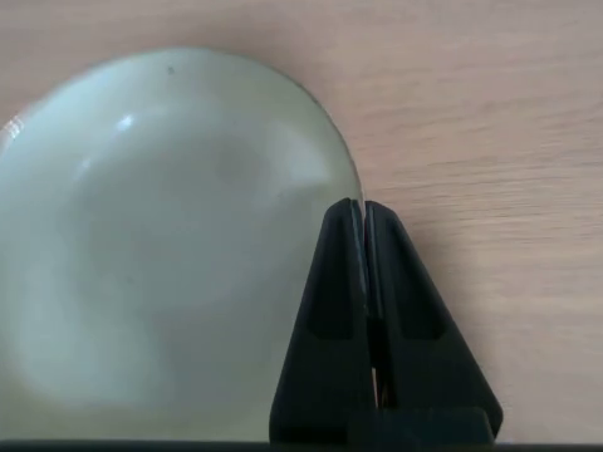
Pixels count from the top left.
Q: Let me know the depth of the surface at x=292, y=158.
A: The estimated depth of the surface at x=292, y=158 from the camera is 162 millimeters.
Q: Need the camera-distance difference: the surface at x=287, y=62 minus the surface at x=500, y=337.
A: Behind the surface at x=500, y=337, at a greater camera distance, sits the surface at x=287, y=62, by 59 millimeters.
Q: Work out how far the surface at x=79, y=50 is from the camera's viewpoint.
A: From where the picture was taken, the surface at x=79, y=50 is about 231 millimeters away.
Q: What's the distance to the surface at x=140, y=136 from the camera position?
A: The distance from the camera to the surface at x=140, y=136 is 172 millimeters.
